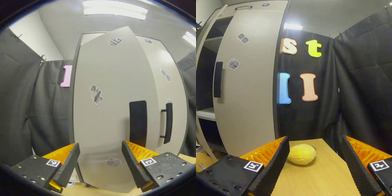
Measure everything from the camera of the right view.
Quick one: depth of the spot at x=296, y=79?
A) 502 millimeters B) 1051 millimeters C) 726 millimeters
B)
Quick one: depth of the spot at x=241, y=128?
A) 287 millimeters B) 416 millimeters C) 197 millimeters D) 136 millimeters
B)
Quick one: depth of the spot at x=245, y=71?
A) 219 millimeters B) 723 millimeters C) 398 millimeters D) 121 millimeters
C)
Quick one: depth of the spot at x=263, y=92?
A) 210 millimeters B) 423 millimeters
B)
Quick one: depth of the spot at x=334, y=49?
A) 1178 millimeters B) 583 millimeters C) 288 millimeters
A)
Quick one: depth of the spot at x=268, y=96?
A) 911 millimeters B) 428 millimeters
B)
